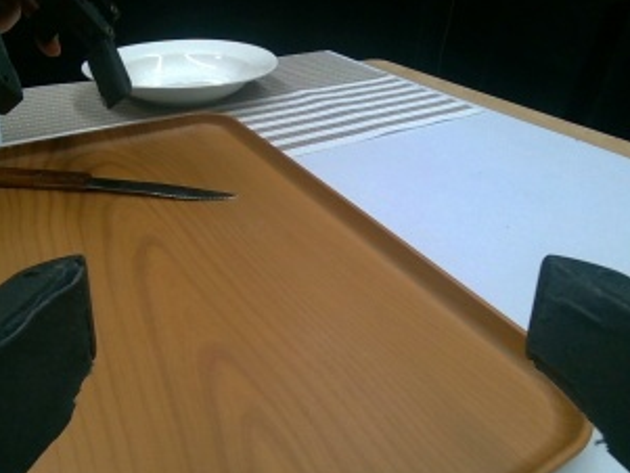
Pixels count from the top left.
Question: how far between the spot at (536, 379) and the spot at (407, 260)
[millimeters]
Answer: 87 mm.

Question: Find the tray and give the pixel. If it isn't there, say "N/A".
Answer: (248, 335)

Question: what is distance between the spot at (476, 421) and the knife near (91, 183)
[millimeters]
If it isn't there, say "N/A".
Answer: 282 mm.

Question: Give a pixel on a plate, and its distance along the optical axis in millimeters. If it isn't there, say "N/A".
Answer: (185, 65), 555 mm

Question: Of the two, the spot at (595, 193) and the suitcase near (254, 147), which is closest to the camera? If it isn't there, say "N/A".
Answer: N/A

